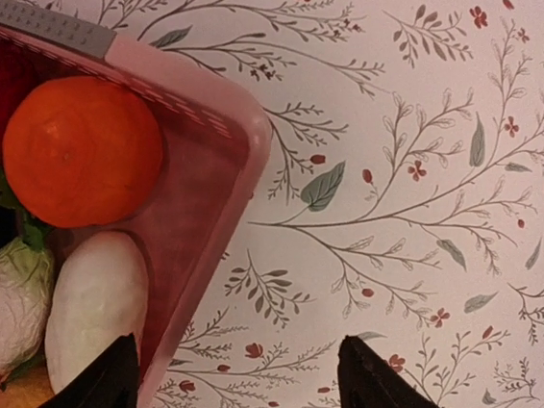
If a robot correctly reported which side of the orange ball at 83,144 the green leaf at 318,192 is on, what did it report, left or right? right
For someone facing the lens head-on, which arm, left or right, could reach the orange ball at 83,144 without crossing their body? right
